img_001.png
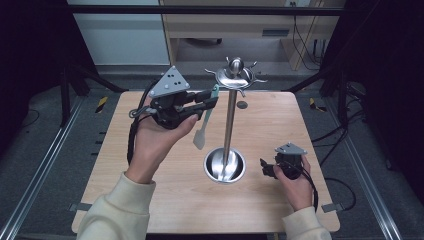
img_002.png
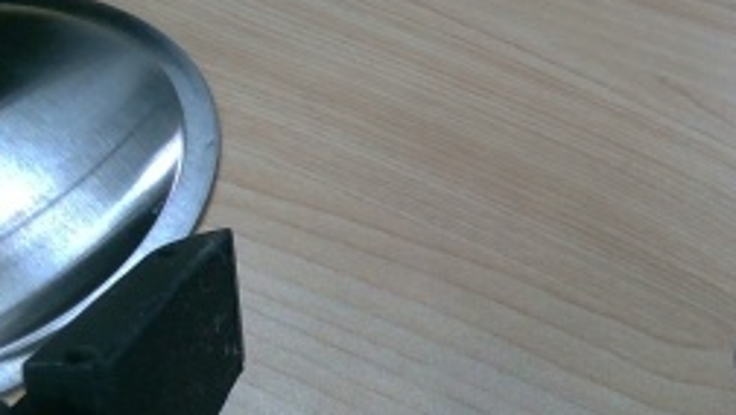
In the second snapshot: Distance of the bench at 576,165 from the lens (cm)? 18.8 cm
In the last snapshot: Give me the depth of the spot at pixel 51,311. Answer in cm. 15.8 cm
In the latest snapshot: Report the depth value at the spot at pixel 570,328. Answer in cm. 15.7 cm
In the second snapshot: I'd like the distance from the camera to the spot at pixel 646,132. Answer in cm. 19.6 cm
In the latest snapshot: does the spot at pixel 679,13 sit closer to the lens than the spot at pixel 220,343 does no
